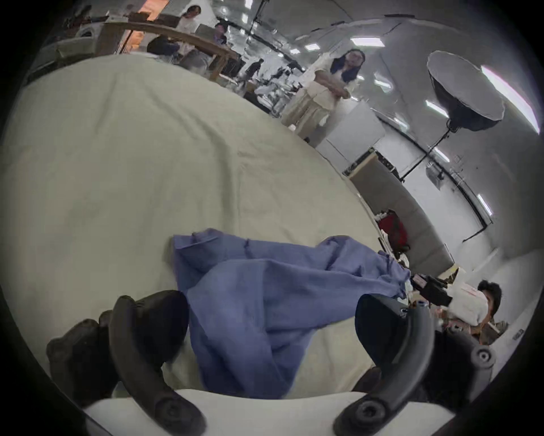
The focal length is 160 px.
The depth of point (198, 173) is 172 millimeters.
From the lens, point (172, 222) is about 117 millimeters away.
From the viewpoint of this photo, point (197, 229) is 130 millimeters away.
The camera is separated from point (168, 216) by 118 millimeters.
